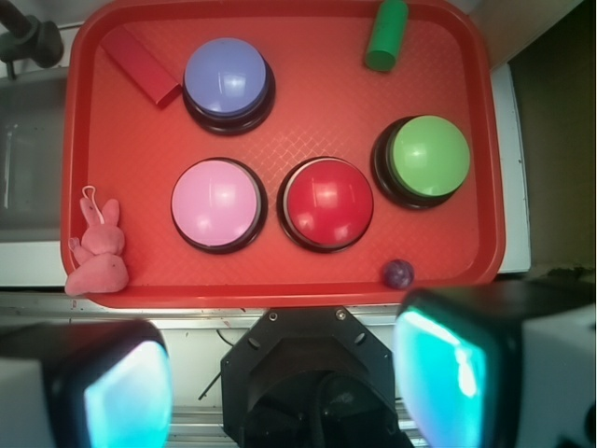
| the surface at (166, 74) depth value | 27.8 centimeters. |
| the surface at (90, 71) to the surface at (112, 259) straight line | 18.8 centimeters. |
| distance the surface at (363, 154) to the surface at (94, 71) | 27.5 centimeters. |
